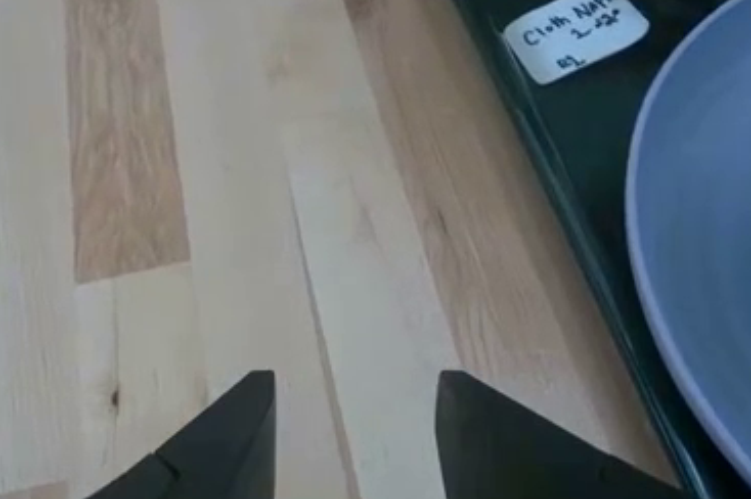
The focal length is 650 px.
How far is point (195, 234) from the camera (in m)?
0.261
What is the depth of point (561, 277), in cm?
23.5
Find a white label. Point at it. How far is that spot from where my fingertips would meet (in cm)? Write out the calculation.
Where the fingertips would meet: pixel (366, 395), depth ≈ 10.9 cm
White label: pixel (576, 33), depth ≈ 27.2 cm
Forward = object depth − fingertip depth = 27.2 − 10.9 = 16.3 cm
Right of the fingertips ≈ 10.4 cm
Down from the fingertips ≈ -12.4 cm
Total distance = √(forward² + right² + down²) = √(16.3² + 10.4² + (-12.4)²) = 23.0 cm
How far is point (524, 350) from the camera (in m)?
0.223
